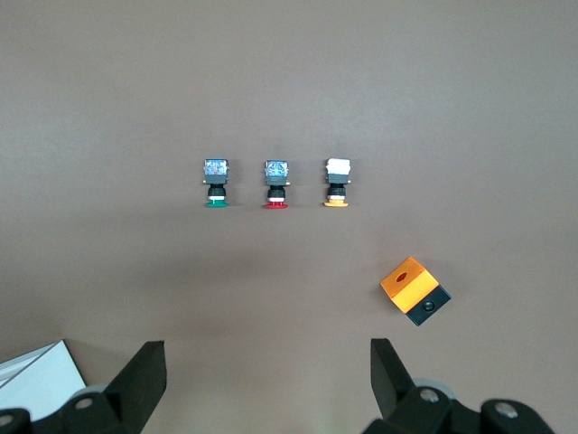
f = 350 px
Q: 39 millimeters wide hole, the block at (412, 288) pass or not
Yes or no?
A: No.
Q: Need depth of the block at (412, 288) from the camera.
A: 543 millimeters.
